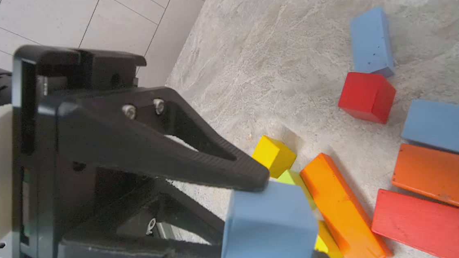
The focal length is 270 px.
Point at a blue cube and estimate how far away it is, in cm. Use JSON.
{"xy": [270, 232], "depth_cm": 9.4}
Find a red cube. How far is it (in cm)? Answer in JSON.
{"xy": [368, 91], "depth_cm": 21.9}
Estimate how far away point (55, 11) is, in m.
0.533
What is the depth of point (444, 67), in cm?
21.0
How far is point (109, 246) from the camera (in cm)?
11.8
